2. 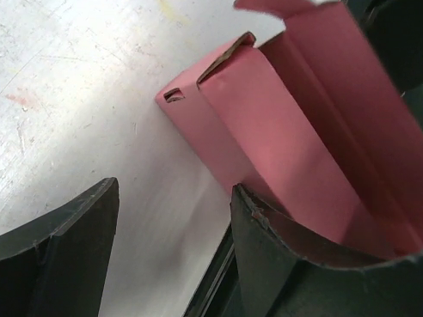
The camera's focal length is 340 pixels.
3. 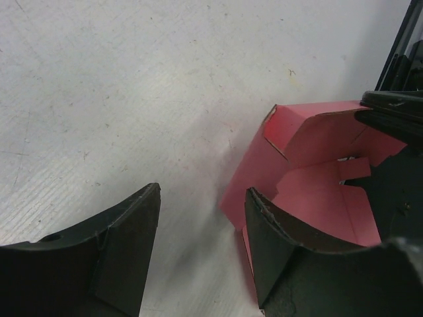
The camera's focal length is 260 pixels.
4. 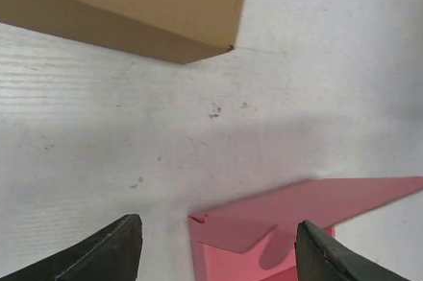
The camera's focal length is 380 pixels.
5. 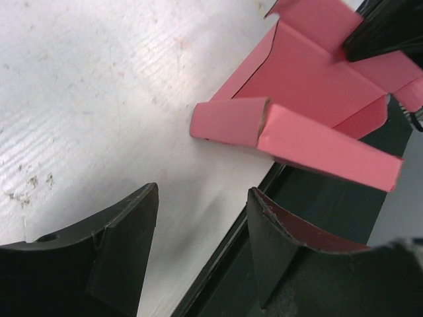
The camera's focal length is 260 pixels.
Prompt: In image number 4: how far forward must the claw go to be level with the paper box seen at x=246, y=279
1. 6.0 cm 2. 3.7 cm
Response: 1. 6.0 cm

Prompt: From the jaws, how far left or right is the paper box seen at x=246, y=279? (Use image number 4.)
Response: right 1.9 cm

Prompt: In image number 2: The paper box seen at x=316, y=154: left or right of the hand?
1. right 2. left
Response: 1. right

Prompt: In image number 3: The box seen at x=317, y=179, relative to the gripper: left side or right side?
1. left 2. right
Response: 2. right

